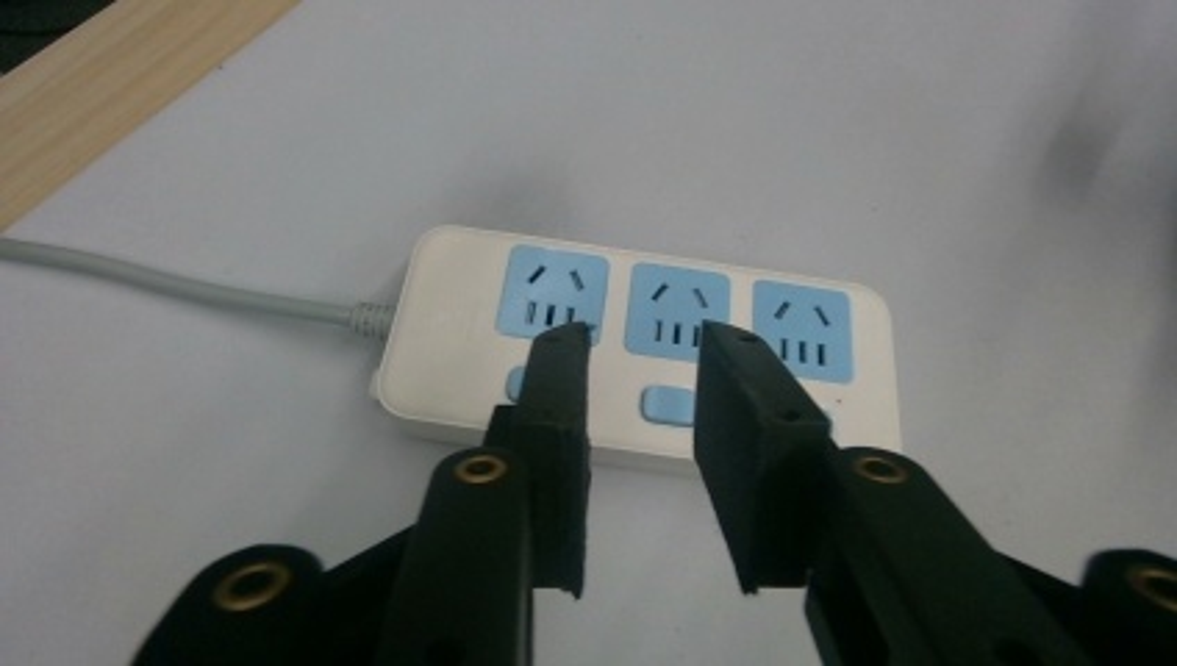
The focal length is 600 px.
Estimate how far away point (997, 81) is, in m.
0.294
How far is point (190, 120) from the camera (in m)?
0.256
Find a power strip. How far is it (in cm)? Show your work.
Location: (495, 284)
Opposite edges: (629, 465), (656, 256)
Size in the image = sqrt((656 - 629)^2 + (465 - 256)^2) = 211 px
Actual size ≈ 7.1 cm
Distance = focal length * actual size / size in the image = 600 * 7.1 / 211 = 20.2 cm
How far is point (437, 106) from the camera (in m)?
0.267
